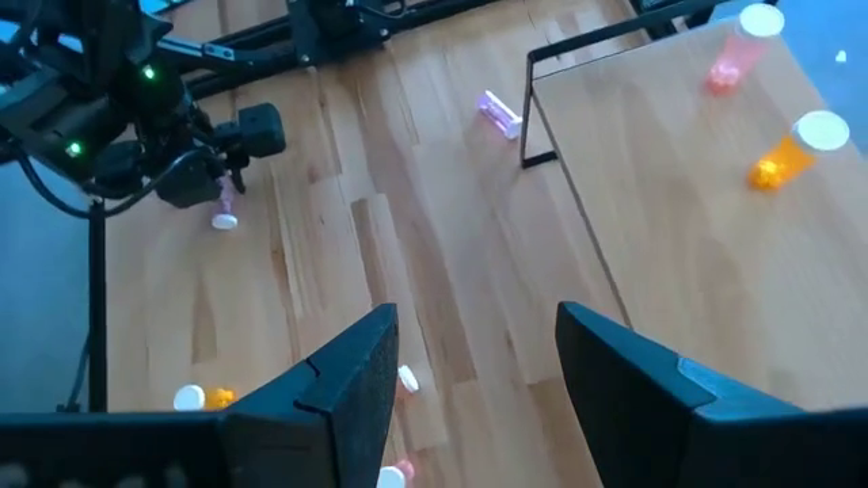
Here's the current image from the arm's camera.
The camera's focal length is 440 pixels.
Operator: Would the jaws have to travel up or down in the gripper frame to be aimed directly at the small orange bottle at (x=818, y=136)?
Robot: up
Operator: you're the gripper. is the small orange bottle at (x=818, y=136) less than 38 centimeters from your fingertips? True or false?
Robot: true
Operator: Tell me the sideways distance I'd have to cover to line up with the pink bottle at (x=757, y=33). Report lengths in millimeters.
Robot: 193 millimeters right
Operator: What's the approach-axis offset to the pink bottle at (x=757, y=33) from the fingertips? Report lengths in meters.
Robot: 0.218 meters
